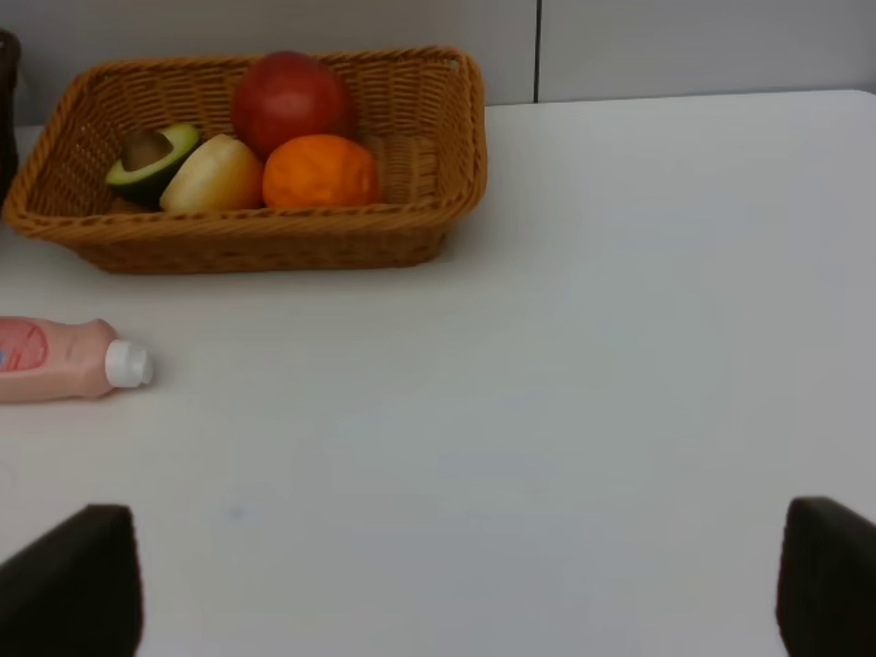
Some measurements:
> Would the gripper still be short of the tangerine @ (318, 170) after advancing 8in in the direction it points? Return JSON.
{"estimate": true}
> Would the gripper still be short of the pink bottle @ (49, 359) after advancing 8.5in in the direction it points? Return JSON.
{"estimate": true}
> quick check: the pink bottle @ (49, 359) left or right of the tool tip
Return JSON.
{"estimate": "left"}
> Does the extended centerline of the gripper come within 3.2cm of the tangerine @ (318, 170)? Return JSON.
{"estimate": false}
